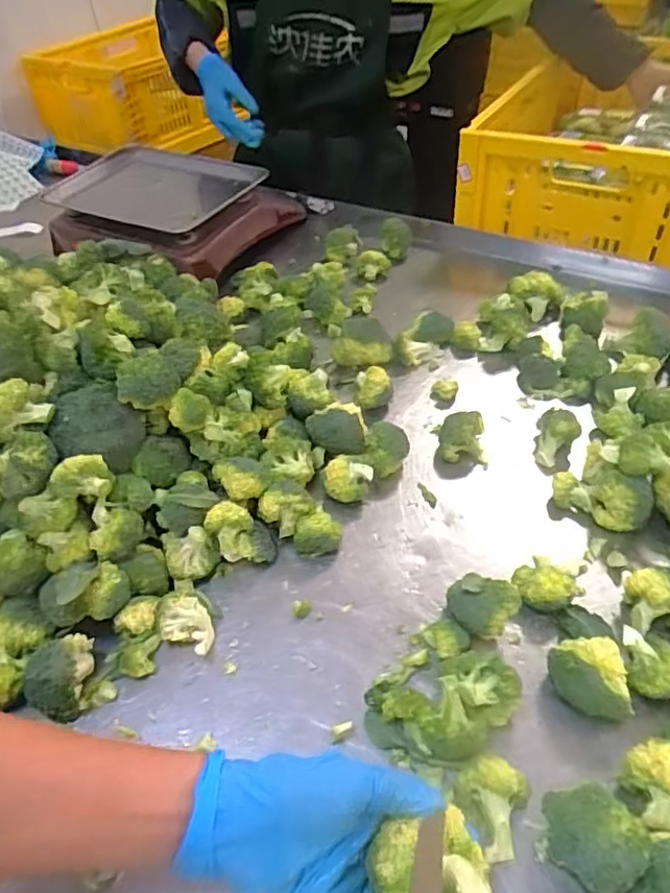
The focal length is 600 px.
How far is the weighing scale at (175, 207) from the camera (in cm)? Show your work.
Edges: (55, 184), (300, 224)
Real span ≈ 43.8 cm
Span in the image = sqrt((300 - 55)^2 + (224 - 184)^2) = 248 px
Distance from the camera = focal length * real span / span in the image = 600 * 43.8 / 248 = 106.0 cm
